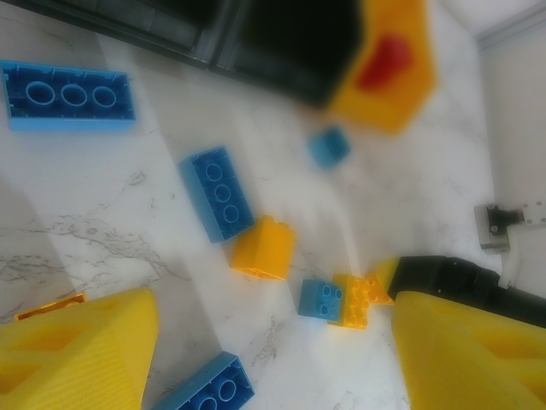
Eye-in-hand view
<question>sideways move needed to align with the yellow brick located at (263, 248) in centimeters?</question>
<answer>Left 1.0 cm</answer>
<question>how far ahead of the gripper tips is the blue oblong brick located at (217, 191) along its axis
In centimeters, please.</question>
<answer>Around 15.1 cm</answer>
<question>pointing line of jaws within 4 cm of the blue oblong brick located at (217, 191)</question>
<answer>Nope</answer>
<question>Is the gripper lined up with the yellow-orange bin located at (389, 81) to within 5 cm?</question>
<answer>Nope</answer>
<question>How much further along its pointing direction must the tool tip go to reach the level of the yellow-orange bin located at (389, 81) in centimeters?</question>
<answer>Around 33.9 cm</answer>
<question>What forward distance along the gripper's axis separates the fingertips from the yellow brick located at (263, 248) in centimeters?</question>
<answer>Around 12.6 cm</answer>
